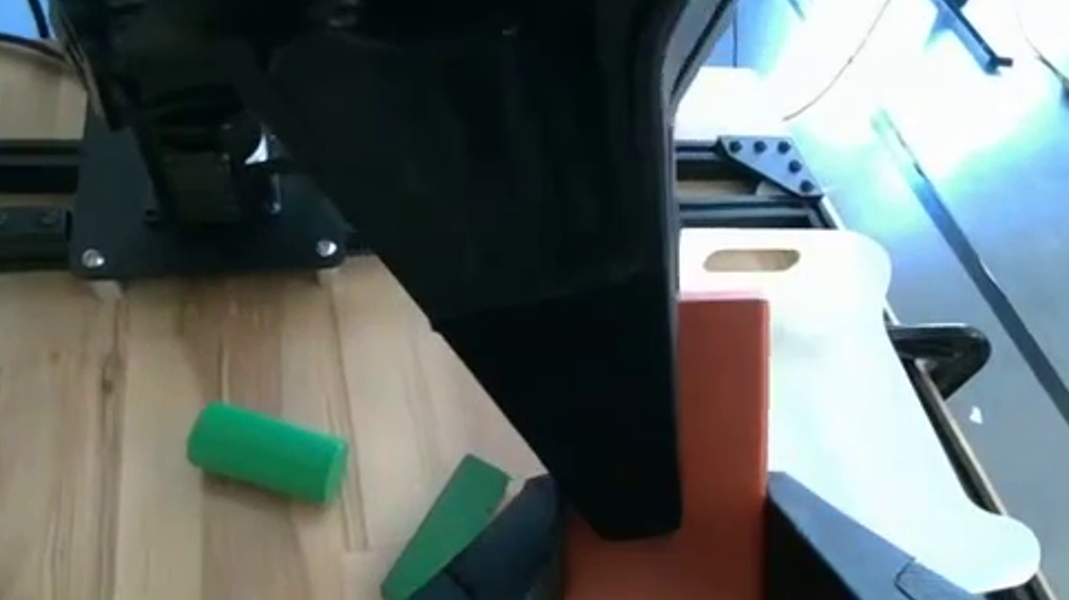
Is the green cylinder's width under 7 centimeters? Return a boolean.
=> True
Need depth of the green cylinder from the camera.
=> 31.1 centimeters
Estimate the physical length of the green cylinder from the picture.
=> 6.7 centimeters
